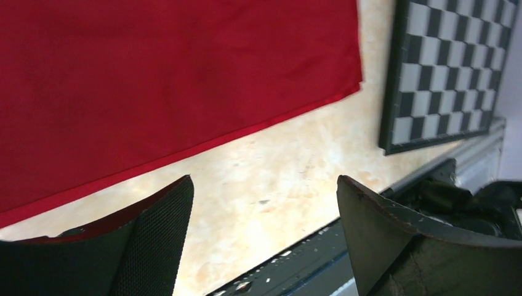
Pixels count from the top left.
Only counting the approach direction, the red cloth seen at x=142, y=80 is forward of the fingertip plane by 0.097m.
In this image, the red cloth sits on the gripper's left.
